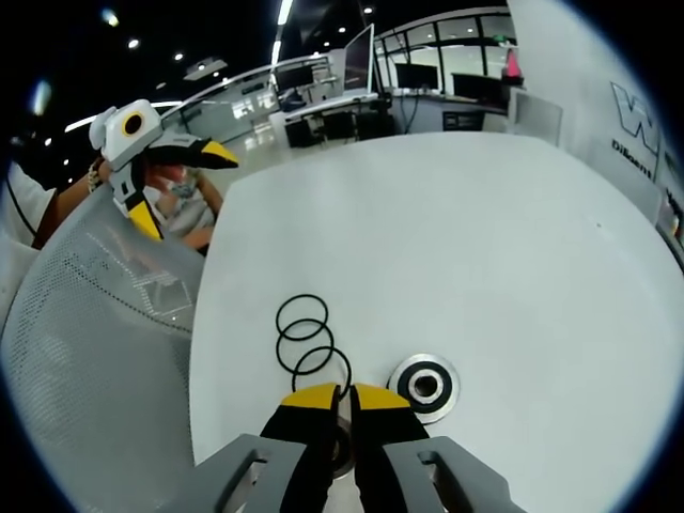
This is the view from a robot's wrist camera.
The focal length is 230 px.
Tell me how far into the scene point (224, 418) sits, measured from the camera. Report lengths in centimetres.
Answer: 12.2 centimetres
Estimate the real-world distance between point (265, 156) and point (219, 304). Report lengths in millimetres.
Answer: 3852 millimetres
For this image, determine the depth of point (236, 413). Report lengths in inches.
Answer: 4.9 inches
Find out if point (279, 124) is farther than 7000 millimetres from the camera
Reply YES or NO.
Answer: NO
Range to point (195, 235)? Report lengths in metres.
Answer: 0.652 metres
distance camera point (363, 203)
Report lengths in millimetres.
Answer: 277 millimetres
